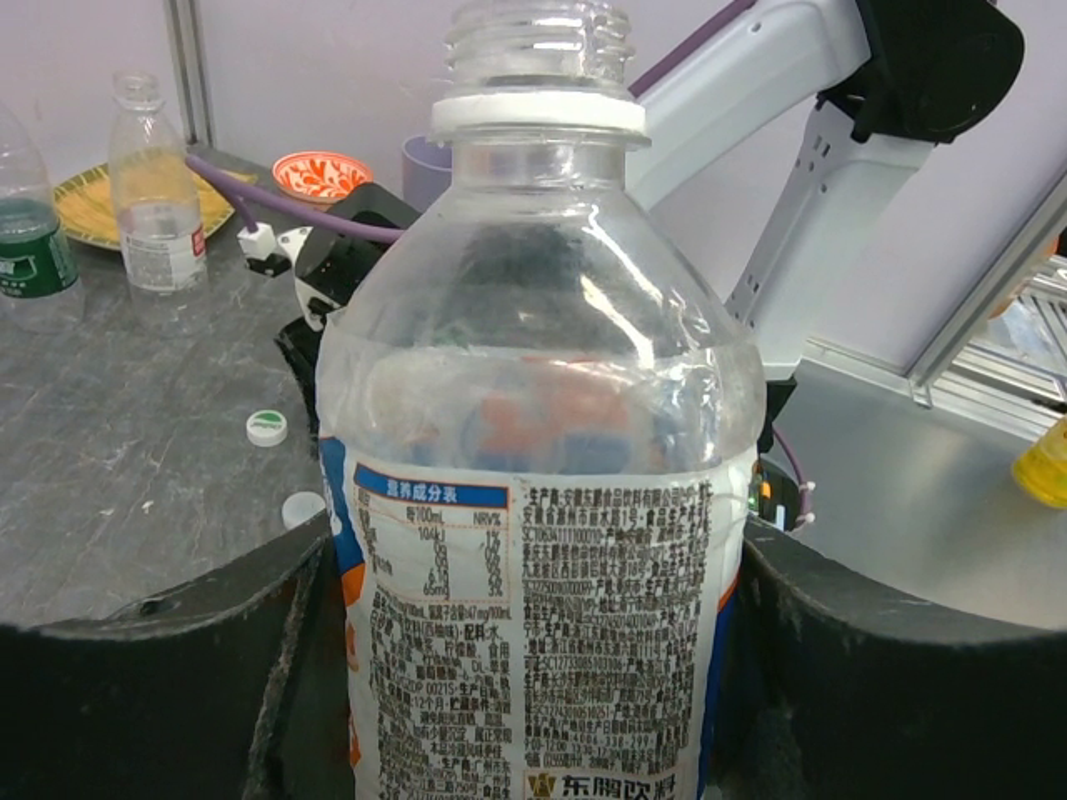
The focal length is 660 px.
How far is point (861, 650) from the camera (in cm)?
6.1
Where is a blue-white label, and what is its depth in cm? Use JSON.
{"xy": [551, 500], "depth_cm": 8.0}
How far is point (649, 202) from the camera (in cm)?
38.1
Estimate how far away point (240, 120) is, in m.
0.887
